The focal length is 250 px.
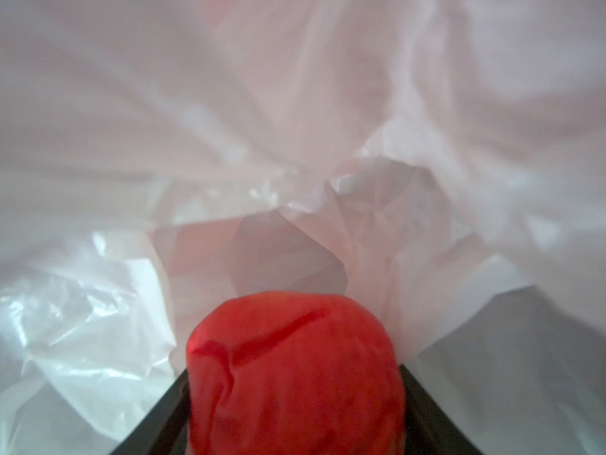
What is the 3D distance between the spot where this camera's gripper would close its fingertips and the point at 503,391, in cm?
9.3

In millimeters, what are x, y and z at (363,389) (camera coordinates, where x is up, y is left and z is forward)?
(-40, -16, 69)

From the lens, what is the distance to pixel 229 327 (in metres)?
0.076

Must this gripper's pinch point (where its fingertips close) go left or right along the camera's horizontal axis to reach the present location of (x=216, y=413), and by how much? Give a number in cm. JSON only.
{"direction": "left", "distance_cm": 1.8}

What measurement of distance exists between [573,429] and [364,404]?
3.91 inches

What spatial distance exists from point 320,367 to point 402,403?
2.6 cm

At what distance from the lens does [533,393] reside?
11.0cm

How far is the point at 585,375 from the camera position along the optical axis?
0.103m

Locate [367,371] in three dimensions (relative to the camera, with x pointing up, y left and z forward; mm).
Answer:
(-37, -17, 71)

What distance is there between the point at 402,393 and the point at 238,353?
0.048m

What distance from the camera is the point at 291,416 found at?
65 millimetres

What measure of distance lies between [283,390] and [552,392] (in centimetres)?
11.4

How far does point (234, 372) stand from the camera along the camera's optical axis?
70mm

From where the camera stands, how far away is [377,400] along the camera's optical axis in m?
0.069

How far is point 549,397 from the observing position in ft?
0.354

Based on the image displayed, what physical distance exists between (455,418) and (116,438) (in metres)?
0.150

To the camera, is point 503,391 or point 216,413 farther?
point 503,391

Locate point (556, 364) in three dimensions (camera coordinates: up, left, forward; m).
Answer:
(-0.051, -0.100, 0.107)

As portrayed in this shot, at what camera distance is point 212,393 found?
0.224 feet

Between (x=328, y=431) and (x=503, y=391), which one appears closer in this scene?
(x=328, y=431)

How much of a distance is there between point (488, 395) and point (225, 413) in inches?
4.56

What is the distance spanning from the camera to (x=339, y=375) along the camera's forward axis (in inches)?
2.74

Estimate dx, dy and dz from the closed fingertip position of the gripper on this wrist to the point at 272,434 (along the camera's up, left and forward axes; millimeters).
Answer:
(1, 3, -32)
